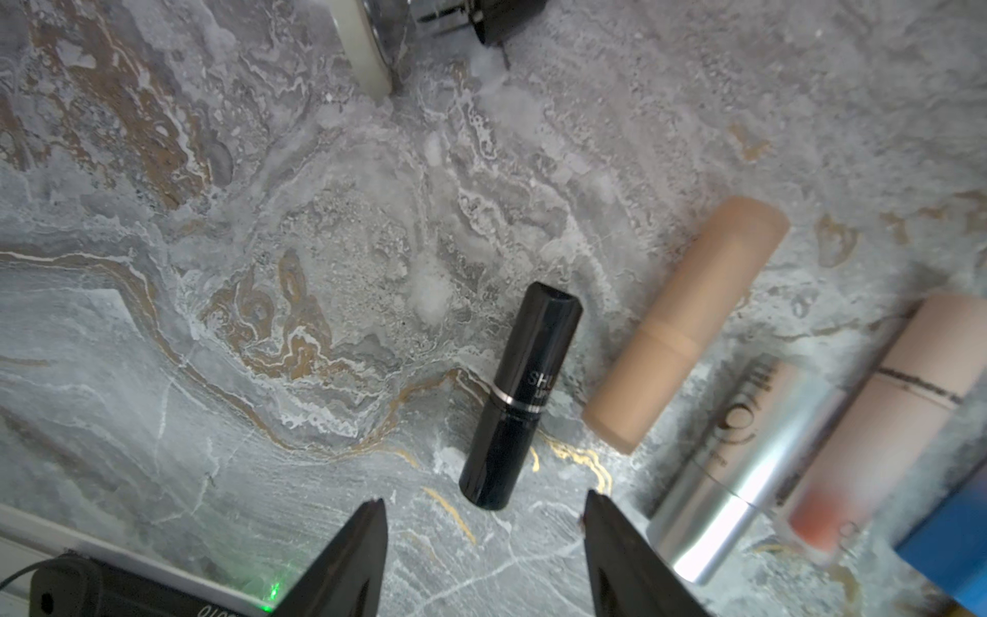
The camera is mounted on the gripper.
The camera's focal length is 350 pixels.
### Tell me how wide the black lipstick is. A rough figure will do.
19 mm.

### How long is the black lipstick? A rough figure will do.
75 mm.

